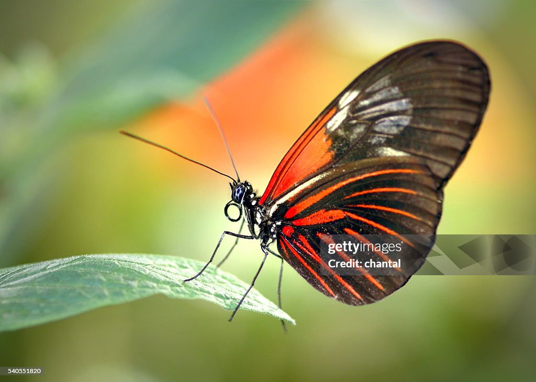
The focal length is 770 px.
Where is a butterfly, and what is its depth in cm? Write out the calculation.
Pixel: (368, 169)
Edges: (231, 316), (475, 54)
Apparent size = √((475 − 231)² + (316 − 54)²) = 358 px
Real size ≈ 5.1 cm
Depth = focal length × real size ÷ apparent size = 770 × 5.1 ÷ 358 = 11.0 cm
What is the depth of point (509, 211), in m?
0.17
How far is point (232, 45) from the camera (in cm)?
13.4
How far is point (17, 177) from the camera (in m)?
0.12
